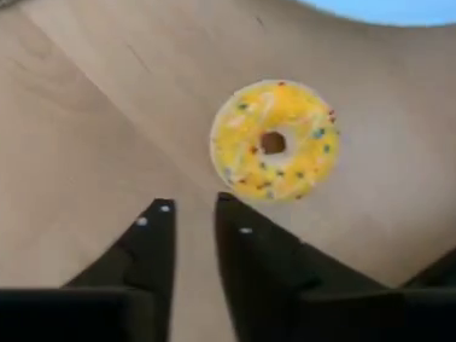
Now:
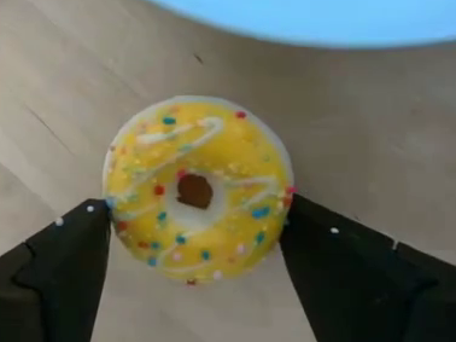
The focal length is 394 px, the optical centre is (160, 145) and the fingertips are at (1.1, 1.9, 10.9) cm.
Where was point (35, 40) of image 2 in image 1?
out of view
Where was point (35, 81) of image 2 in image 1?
[137, 24]
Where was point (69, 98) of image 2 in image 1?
[163, 40]
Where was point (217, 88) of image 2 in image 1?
[267, 43]
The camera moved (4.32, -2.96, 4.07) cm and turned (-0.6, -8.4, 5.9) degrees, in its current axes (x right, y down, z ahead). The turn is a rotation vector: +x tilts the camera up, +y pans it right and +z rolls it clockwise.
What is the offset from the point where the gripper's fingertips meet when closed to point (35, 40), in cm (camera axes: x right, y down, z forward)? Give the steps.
Match in image 1: out of view, so can't triangulate
Depth by eye ~ 10.5 cm
Right of the camera = (x - centre x) * depth / focal length = (35 - 160) * 10.5 / 394 = -3.3 cm
Down from the camera = (y - centre y) * depth / focal length = (40 - 145) * 10.5 / 394 = -2.8 cm
From the fingertips = (right, down, depth) - fingertips = (-3.3, -2.8, 10.5) - (1.1, 1.9, 10.9) = (-4.4, -4.7, -0.4) cm
Would closing now pinch that exact spot? no
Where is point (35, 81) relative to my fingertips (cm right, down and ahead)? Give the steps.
Match in image 1: (137, 24)
Lens distortion: small
With the camera's turn undone = (137, 24) rotated by (0.6, 8.4, -5.9) degrees = (182, 20)
Parallax in x = 182 - 35 = 147 px
Pixels from centre = 182 - 160 = 22 px
Depth = (focal length * move right - pixels from centre * move ahead) / parallax = (394 * 4.32 - 22 * 4.07) / 147 = (1702.08 - 89.54) / 147 = 1612.54 / 147 = 11.0 cm
Right of the camera = (x - centre x) * depth / focal length = (35 - 160) * 11.0 / 394 = -3.5 cm
Down from the camera = (y - centre y) * depth / focal length = (81 - 145) * 11.0 / 394 = -1.8 cm
From the fingertips = (right, down, depth) - fingertips = (-3.5, -1.8, 11.0) - (1.1, 1.9, 10.9) = (-4.6, -3.7, 0.1) cm
Would closing now pinch that exact spot? no
